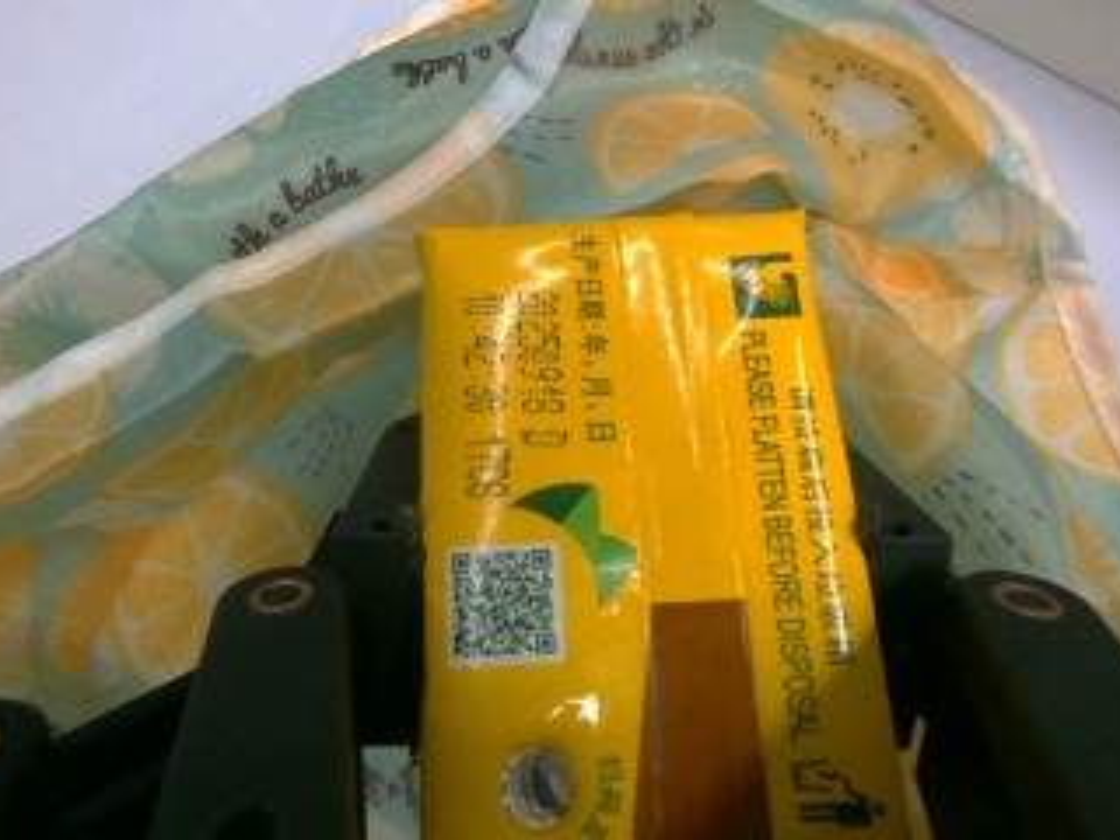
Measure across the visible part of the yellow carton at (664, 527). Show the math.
Physical span ≈ 4.2 cm
Endpoints: (423, 531), (850, 524)
Span in the image = √((850 - 423)² + (531 - 524)²) = 427 px
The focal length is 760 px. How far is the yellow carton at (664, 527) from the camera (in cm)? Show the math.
Distance = focal length × physical span / span in the image = 760 × 4.2 / 427 = 7.5 cm
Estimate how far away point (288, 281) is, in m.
0.12
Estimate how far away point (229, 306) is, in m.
0.12
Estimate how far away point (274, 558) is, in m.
0.17
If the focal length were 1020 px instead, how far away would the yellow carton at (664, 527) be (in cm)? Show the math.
Distance = focal length × physical span / span in the image = 1020 × 4.2 / 427 = 10.0 cm
